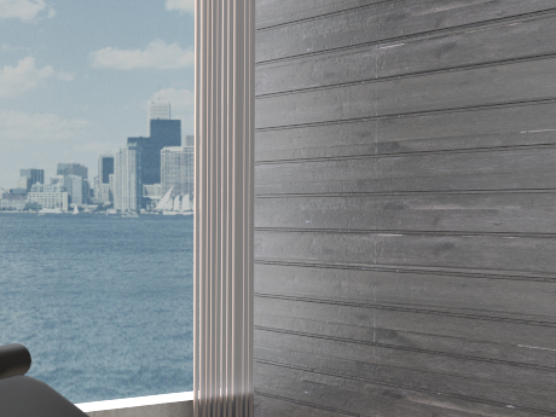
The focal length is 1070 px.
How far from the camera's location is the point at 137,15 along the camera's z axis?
109ft

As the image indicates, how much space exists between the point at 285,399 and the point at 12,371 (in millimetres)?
1684

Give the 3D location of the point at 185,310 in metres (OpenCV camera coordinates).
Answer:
(-2.88, 3.17, 33.29)

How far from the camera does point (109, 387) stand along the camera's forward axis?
32874 mm

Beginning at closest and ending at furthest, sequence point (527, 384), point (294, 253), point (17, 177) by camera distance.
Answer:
point (527, 384) < point (294, 253) < point (17, 177)

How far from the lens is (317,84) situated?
388 centimetres

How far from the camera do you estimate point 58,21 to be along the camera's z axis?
32658 millimetres

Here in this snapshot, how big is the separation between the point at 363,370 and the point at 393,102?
35.7 inches

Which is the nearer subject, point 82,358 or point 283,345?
point 283,345

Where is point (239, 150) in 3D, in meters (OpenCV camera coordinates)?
(-0.17, -0.25, 4.67)

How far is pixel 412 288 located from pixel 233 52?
1644mm

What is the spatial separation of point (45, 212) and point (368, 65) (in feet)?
97.8

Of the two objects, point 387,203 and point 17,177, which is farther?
point 17,177

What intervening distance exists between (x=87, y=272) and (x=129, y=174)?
130 inches

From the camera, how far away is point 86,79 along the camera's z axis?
3280 cm

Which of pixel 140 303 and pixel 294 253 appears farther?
pixel 140 303

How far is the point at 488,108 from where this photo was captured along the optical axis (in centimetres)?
331

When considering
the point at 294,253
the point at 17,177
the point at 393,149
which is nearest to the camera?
the point at 393,149

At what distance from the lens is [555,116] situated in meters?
3.12

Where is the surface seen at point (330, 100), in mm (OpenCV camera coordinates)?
(180, -377, 3823)

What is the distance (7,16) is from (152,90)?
4987mm

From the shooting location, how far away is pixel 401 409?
3.55 m

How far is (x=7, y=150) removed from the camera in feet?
106
